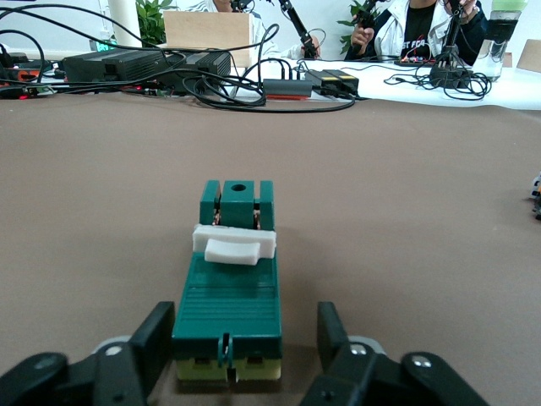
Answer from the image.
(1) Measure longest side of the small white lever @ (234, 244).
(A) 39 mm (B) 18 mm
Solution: A
